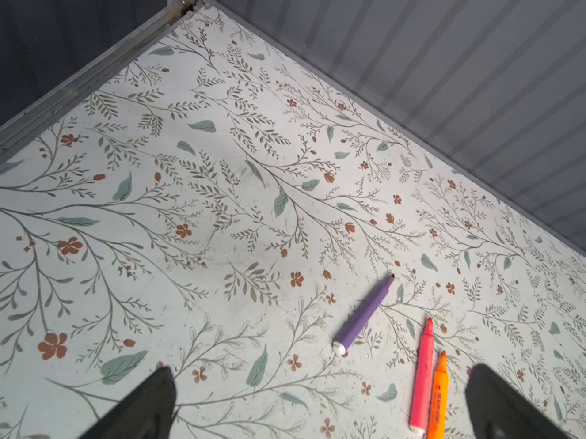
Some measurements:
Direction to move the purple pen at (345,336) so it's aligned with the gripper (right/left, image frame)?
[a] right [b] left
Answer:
b
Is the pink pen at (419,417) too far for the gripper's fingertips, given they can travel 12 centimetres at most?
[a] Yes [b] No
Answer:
a
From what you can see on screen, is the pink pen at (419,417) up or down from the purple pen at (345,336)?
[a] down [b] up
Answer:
a
